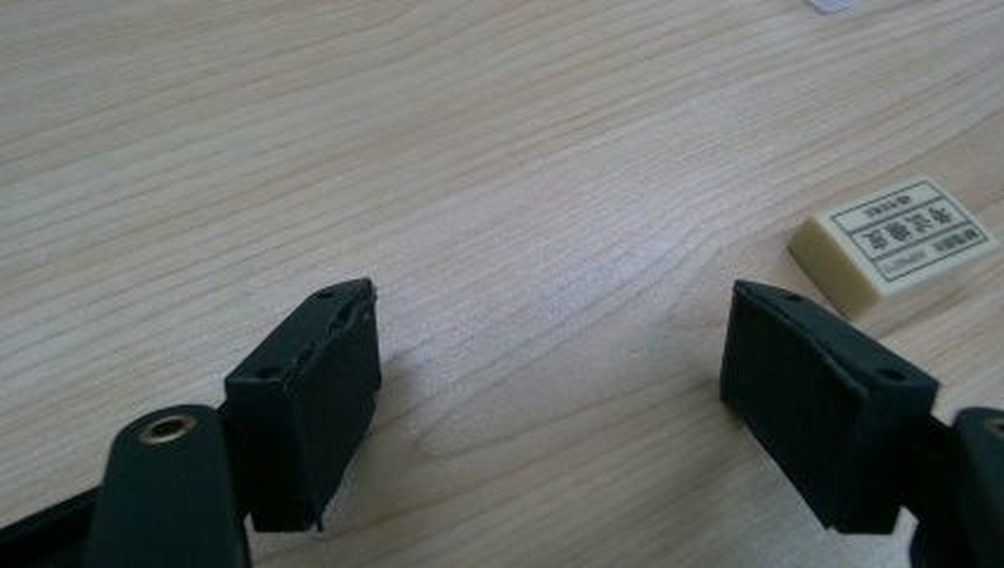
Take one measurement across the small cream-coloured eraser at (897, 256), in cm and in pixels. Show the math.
True size: about 2.3 cm
Edges: (873, 196), (913, 294)
Size in the image = sqrt((913 - 873)^2 + (294 - 196)^2) = 106 px
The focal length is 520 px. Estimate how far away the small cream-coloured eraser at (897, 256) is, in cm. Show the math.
Depth = focal length * true size / size in the image = 520 * 2.3 / 106 = 11.3 cm
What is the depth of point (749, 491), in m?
0.097
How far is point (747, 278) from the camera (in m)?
0.119
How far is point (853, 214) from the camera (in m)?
0.112
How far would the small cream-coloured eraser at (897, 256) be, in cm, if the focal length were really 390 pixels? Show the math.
Depth = focal length * true size / size in the image = 390 * 2.3 / 106 = 8.5 cm
